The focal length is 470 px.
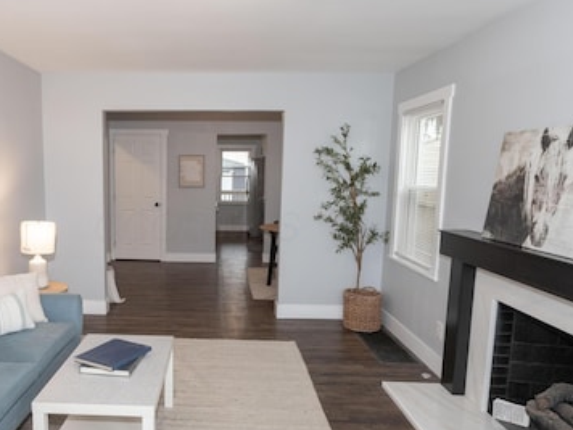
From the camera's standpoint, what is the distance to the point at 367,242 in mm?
4858

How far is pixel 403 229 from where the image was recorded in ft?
15.4

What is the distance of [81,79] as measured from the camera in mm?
4452

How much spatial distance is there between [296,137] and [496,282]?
2.39 metres

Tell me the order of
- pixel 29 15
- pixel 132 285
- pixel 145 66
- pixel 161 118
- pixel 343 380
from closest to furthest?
1. pixel 29 15
2. pixel 343 380
3. pixel 145 66
4. pixel 132 285
5. pixel 161 118

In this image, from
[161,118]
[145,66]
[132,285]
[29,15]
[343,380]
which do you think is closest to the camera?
[29,15]

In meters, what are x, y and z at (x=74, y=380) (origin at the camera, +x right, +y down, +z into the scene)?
(-1.03, 0.81, 2.12)

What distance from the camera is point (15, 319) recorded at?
105 inches

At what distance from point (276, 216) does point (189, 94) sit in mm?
4584

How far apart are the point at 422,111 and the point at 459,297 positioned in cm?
171

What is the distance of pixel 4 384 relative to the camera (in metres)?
2.06

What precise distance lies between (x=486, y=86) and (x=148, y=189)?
17.8ft

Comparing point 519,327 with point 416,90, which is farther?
point 416,90

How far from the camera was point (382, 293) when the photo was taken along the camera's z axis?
500 centimetres

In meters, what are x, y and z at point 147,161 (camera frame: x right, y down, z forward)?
(-2.29, -0.87, 7.44)

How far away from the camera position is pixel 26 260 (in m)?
4.04

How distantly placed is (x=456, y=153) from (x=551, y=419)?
175 cm

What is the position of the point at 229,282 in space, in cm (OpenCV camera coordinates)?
(-81, 93, 644)

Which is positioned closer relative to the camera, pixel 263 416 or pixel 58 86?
pixel 263 416

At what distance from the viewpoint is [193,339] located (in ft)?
13.6

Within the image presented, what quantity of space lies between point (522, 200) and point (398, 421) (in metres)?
1.46

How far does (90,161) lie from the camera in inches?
179

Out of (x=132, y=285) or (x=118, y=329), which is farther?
(x=132, y=285)
